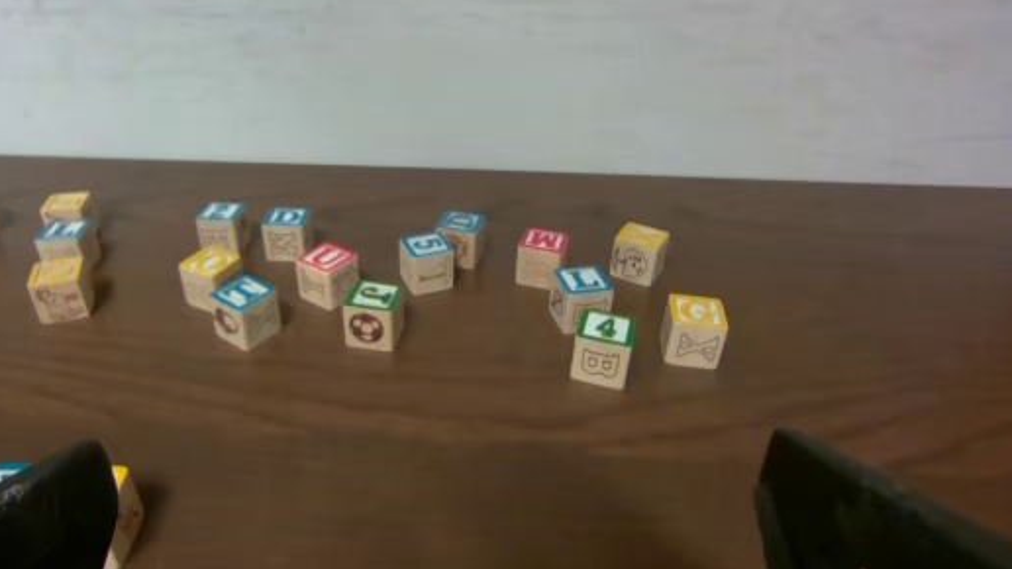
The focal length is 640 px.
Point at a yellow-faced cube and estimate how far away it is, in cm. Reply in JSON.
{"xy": [206, 269], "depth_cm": 40.9}
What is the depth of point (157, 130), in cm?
63.4
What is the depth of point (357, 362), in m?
0.376
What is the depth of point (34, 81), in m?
0.619
